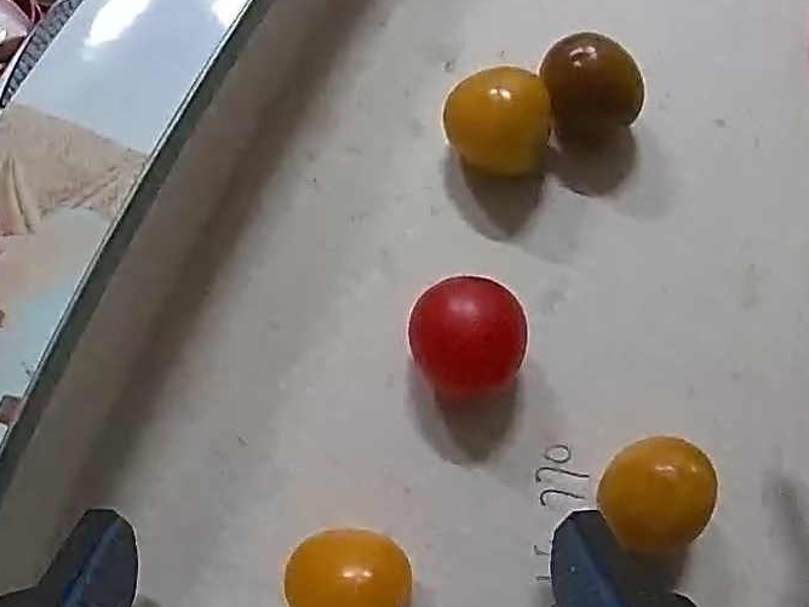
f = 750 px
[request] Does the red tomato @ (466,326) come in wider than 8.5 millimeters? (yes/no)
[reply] yes
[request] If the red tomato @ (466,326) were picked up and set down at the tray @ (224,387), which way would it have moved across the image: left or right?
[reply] left
